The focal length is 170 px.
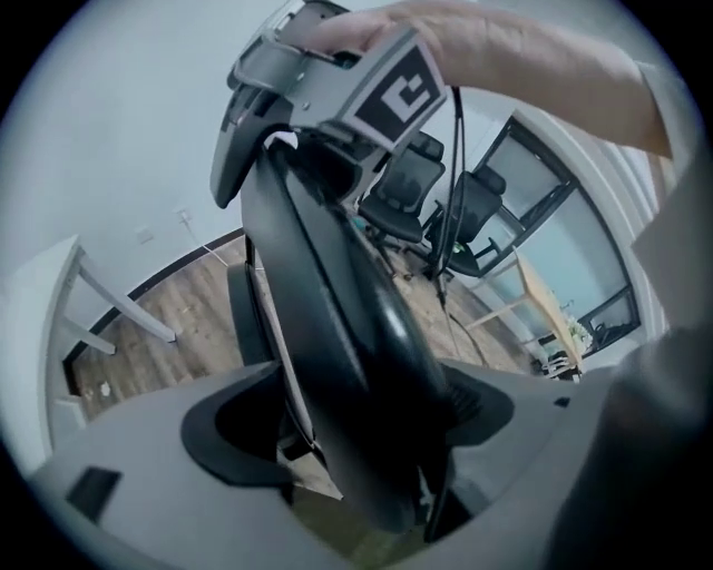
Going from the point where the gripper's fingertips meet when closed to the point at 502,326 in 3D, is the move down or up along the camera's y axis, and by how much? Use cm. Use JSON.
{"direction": "down", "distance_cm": 55.7}

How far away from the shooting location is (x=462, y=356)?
130.3cm

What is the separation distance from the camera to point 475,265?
1354 mm

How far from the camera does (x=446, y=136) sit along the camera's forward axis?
120.8cm

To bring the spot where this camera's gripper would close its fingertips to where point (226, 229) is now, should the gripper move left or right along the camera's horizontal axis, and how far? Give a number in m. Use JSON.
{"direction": "left", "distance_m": 0.966}

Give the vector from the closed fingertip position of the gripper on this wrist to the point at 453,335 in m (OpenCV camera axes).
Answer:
(0.929, 0.448, 1.292)

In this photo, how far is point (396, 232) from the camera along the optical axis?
3.666ft

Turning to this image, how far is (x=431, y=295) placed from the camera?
1603 millimetres

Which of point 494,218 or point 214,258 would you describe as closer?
point 214,258

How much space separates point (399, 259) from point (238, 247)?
149.7 centimetres

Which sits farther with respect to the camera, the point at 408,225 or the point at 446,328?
the point at 446,328

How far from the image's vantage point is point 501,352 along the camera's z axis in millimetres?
1531

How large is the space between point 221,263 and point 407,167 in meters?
1.705

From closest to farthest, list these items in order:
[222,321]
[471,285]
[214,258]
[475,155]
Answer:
[222,321] < [214,258] < [475,155] < [471,285]

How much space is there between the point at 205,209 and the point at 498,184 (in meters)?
2.338

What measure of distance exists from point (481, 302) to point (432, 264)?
995mm

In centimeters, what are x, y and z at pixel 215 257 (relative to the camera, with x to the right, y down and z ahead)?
(-102.1, -18.3, 102.5)

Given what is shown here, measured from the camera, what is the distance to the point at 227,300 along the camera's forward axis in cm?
91.6

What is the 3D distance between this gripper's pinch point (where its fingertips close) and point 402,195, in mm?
1603

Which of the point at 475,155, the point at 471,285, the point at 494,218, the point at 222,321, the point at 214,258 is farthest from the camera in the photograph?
the point at 471,285

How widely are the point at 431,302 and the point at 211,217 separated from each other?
1949 millimetres

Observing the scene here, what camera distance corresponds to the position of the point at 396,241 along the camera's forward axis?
5.893ft

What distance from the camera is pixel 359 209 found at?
1.091 meters

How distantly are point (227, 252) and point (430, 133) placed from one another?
2134 mm

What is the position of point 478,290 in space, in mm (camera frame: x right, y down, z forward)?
(1684, 103, 1970)

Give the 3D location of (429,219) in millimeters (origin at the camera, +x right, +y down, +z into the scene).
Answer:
(608, -506, 1241)

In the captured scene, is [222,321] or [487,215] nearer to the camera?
[222,321]
